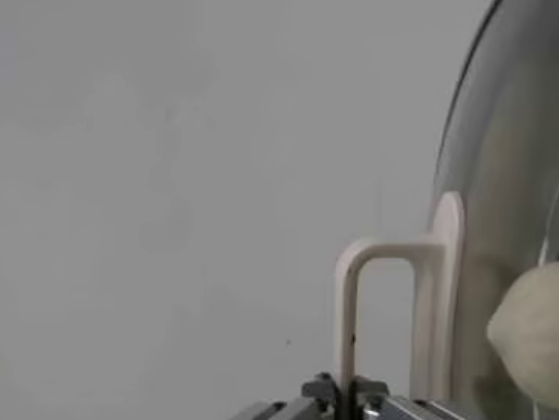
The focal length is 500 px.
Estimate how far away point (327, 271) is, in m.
0.51
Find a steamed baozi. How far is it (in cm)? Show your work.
Location: (553, 332)
Edge pixels: (552, 263), (552, 408)
Span in pixels = 408 − 263 = 145 px
Physical span ≈ 7.4 cm
Distance from the camera = focal length × physical span / span in pixels = 500 × 7.4 / 145 = 25.5 cm
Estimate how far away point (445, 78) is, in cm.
49.3
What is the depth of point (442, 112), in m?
0.50
